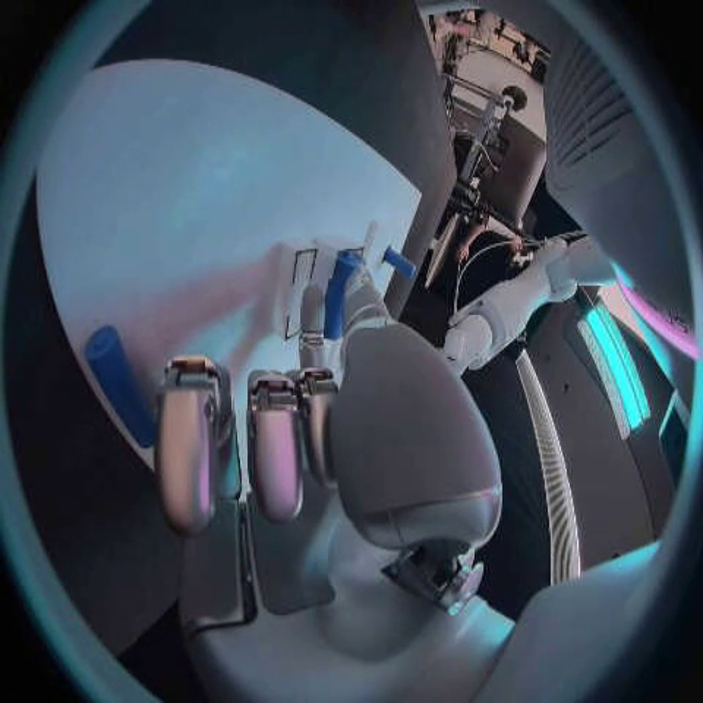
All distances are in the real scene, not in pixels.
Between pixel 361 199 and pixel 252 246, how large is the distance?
0.345ft

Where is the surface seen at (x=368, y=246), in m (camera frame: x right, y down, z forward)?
(0.023, -0.088, 0.200)

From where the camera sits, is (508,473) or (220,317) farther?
(508,473)

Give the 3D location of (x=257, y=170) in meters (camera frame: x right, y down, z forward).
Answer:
(-0.042, -0.067, 0.072)

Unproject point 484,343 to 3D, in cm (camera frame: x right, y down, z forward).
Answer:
(27.2, -1.1, 33.8)

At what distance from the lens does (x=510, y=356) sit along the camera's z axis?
236.2 centimetres

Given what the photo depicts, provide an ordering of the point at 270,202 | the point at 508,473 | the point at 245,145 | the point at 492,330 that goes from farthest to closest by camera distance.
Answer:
the point at 508,473 → the point at 492,330 → the point at 270,202 → the point at 245,145

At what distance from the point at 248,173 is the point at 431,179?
0.358 meters

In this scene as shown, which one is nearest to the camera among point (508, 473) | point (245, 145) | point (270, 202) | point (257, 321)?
point (245, 145)

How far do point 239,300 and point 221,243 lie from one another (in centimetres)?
3.1

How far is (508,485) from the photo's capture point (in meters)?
1.024

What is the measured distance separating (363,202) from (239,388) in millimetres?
163

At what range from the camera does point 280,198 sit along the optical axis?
9.1 centimetres

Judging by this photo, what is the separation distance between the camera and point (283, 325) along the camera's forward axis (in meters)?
0.140

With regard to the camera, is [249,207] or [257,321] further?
[257,321]

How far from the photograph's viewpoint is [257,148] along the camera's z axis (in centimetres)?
6.6

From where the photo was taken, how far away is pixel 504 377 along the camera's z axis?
1913mm

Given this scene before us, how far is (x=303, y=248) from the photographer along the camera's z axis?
0.128 m

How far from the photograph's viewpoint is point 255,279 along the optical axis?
105mm

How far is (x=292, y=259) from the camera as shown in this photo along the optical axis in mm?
110

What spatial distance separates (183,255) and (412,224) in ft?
1.158

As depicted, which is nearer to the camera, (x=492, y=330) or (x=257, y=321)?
(x=257, y=321)
